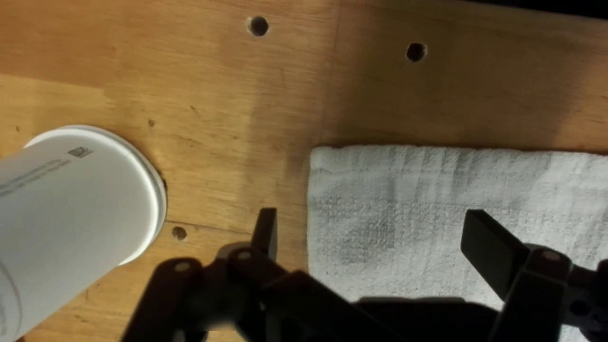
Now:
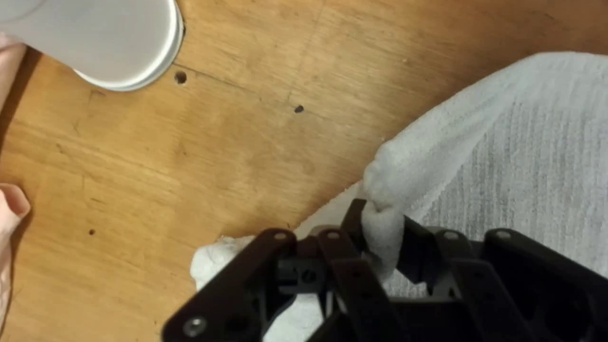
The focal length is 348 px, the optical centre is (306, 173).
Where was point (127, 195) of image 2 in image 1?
out of view
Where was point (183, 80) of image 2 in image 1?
[183, 235]
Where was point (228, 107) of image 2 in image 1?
hidden
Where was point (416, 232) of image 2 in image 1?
on the gripper
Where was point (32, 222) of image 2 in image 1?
out of view
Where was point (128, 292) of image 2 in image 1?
out of view
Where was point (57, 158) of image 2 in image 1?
[82, 327]
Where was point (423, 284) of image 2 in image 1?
on the gripper
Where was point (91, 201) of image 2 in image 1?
out of view
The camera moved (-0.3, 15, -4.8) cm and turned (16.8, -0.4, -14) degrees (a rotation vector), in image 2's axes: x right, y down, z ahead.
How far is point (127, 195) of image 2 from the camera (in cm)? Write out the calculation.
In image 1: out of view, so can't triangulate
Depth ≈ 25.7 cm
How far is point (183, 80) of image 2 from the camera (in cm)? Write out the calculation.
In image 1: (183, 235)
Lens distortion: small
Corrected for the turn = (183, 235) rotated by (-16.8, 0.4, 14) degrees = (150, 312)
Shift in y = 312 - 80 = 232 px
Pixels from centre = 312 - 173 = 139 px
Depth = (focal length × move down - pixels from centre × move ahead) / shift = (348 × 15 - 139 × (-4.8)) / 232 = (5220 - (-667.2)) / 232 = 5887.2 / 232 = 25.4 cm
